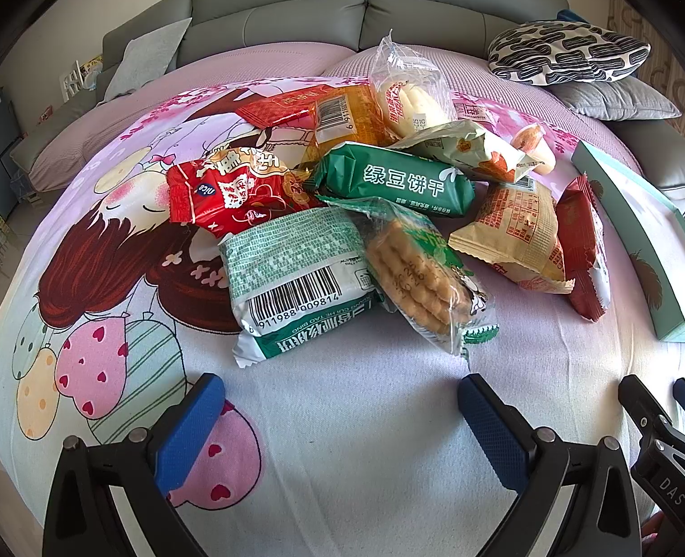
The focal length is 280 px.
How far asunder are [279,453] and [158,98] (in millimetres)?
771

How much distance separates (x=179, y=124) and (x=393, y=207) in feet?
0.92

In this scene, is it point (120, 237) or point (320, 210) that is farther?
point (120, 237)

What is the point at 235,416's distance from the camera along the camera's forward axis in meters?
0.09

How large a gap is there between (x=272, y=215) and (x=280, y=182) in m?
0.02

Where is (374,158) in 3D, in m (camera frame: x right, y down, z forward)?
(0.014, -0.051, 0.110)

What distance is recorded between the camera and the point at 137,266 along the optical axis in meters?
0.14

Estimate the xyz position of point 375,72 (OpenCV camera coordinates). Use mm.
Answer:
(19, -117, 123)

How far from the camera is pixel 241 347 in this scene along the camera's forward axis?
0.10 m

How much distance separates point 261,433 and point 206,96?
41.4 cm

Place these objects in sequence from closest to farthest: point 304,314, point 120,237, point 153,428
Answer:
1. point 153,428
2. point 304,314
3. point 120,237

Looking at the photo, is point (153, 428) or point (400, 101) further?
point (400, 101)

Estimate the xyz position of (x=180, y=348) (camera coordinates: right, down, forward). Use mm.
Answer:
(-75, 31, 110)

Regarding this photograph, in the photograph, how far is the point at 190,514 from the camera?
6.7 centimetres

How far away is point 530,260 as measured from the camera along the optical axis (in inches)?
4.00

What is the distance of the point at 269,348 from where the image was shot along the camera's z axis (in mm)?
101

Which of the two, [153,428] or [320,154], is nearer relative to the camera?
[153,428]

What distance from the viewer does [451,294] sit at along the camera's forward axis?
0.283 ft

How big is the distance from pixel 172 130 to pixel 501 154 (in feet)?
0.97

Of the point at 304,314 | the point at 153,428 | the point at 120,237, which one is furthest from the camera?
the point at 120,237

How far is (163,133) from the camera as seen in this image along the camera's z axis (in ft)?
0.74

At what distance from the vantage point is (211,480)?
7.7cm

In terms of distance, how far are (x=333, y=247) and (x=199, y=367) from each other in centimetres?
7.7
